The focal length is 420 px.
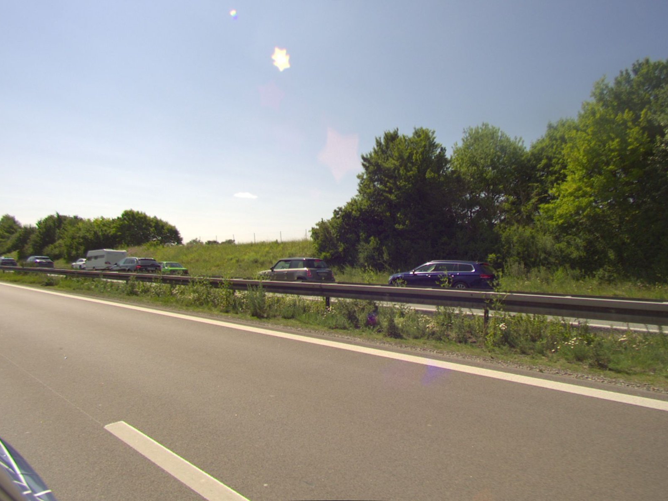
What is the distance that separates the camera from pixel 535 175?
111 feet

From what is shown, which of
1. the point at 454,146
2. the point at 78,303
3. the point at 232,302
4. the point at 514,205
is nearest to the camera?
the point at 454,146

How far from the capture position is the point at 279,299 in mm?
11155

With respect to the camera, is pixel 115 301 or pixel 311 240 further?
pixel 311 240

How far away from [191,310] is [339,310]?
4.08 m

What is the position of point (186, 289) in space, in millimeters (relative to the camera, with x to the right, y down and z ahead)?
(-4746, 1230, 13453)

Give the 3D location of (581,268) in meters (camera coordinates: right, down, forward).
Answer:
(15.48, 1.11, 25.84)

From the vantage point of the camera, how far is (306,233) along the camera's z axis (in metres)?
48.7

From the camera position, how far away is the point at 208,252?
59.5m

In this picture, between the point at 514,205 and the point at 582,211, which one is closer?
the point at 582,211

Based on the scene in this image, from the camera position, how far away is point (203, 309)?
1165 centimetres

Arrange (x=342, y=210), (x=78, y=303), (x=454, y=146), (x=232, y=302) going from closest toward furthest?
(x=454, y=146) < (x=232, y=302) < (x=78, y=303) < (x=342, y=210)

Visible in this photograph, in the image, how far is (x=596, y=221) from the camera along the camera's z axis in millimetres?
26143

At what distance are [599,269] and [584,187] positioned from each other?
16.3 feet

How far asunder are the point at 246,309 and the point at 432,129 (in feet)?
31.4

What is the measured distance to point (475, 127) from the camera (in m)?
2.39

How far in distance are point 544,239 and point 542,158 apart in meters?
9.34

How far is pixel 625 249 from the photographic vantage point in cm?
2459

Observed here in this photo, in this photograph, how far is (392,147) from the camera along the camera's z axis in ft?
10.8

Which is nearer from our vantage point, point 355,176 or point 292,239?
point 355,176

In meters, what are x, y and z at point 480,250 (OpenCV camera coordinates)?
(10.92, 0.03, 30.98)

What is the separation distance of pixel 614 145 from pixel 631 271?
23.5ft

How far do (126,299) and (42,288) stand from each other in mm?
9648
